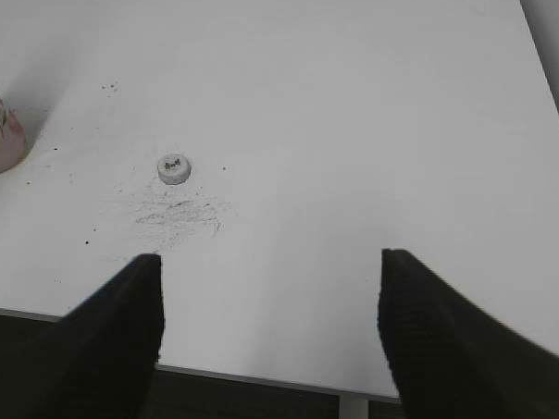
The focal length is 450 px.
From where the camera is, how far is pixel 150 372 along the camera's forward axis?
109mm

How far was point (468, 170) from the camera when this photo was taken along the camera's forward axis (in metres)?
0.456

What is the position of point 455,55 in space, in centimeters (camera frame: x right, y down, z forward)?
(21.9, -19.2, 56.1)

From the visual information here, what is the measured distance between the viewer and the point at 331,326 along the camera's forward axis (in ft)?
1.177

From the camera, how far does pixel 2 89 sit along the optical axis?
0.490 metres

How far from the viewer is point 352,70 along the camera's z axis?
0.535 m

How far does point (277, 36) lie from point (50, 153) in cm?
30.0

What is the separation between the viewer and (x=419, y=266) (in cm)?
10.9

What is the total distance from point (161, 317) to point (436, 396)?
67 millimetres

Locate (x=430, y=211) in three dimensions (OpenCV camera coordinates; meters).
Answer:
(0.141, 0.002, 0.425)

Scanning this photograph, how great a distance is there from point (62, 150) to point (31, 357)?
1.374 ft

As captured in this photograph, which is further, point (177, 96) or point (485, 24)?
point (485, 24)

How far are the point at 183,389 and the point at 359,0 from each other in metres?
0.928

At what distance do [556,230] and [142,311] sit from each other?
426 mm

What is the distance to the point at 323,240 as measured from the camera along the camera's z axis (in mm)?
402

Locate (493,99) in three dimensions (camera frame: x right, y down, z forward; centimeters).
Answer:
(24.4, -12.6, 51.8)

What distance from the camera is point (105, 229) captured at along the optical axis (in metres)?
0.399

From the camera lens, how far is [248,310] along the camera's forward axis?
1.191 feet

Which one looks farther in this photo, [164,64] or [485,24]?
[485,24]

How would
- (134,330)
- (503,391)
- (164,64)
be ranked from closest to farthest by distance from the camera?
(503,391) < (134,330) < (164,64)

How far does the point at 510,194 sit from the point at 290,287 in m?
0.236

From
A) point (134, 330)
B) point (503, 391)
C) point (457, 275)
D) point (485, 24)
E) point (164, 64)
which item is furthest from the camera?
point (485, 24)

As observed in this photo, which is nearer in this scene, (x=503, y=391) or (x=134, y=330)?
(x=503, y=391)
